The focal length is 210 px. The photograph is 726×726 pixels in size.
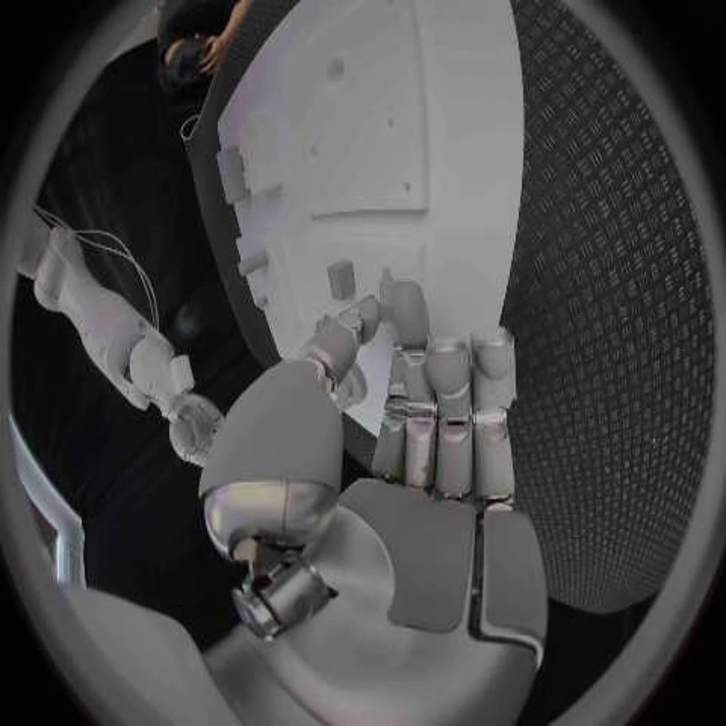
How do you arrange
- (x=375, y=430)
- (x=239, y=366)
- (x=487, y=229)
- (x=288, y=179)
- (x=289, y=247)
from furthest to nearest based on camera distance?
(x=239, y=366)
(x=375, y=430)
(x=289, y=247)
(x=288, y=179)
(x=487, y=229)

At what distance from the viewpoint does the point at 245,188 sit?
0.190 metres

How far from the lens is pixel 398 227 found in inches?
4.81

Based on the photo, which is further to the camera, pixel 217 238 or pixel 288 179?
pixel 217 238

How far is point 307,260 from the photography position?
0.194 metres

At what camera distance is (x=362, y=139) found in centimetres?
9.9

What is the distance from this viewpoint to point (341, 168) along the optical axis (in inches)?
4.63

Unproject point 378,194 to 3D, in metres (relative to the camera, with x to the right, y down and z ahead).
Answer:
(0.007, -0.085, 0.111)

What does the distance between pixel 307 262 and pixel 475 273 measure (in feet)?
0.521

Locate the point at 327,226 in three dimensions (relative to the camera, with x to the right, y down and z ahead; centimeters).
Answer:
(-3.4, -9.4, 15.8)

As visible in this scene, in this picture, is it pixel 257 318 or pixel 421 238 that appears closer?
pixel 421 238

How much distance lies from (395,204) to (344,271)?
5.5 centimetres

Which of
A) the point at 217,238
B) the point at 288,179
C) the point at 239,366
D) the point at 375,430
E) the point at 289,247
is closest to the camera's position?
the point at 288,179

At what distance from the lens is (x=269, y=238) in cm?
20.6

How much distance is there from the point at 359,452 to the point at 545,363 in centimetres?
32.7

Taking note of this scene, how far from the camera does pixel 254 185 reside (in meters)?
0.165

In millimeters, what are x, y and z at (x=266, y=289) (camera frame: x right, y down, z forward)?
(-146, -86, 270)

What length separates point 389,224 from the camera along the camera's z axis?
0.124m

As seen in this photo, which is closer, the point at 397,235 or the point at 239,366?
the point at 397,235

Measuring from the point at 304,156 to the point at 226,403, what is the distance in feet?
3.729

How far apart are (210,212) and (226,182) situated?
11.06 inches

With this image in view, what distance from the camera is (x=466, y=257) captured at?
0.104 metres

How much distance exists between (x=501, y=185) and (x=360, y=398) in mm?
207
